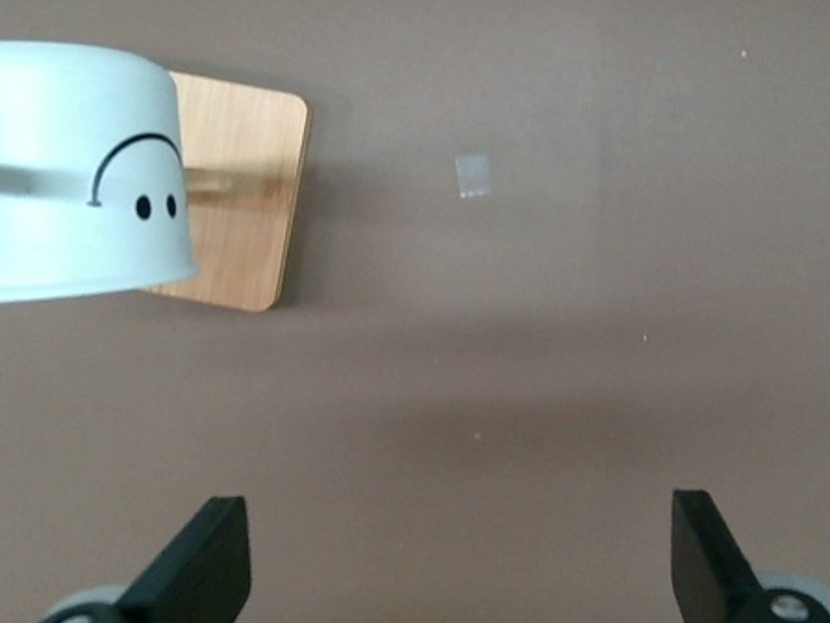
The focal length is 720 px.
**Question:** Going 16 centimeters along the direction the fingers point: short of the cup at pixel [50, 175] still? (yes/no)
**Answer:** no

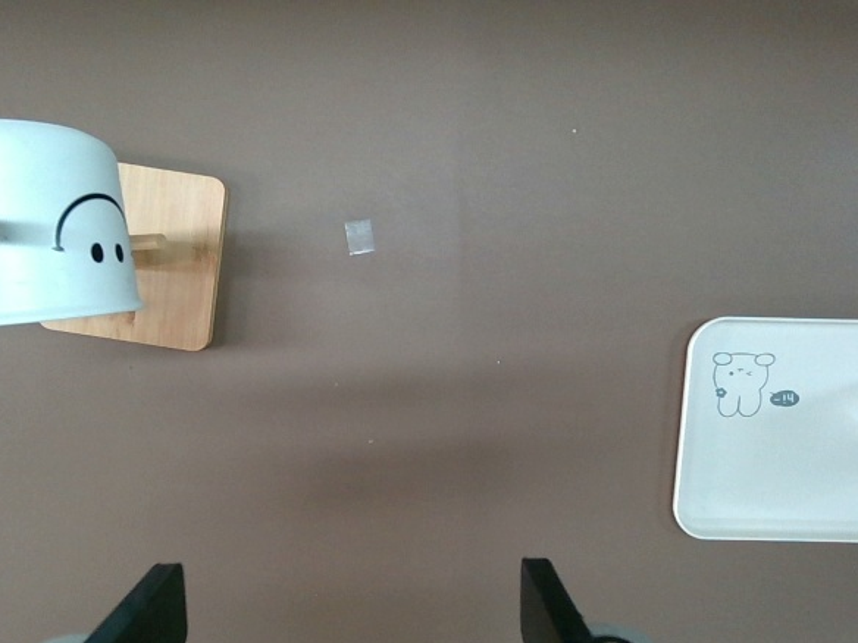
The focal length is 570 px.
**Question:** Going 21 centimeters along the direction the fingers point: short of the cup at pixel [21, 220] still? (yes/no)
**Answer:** no

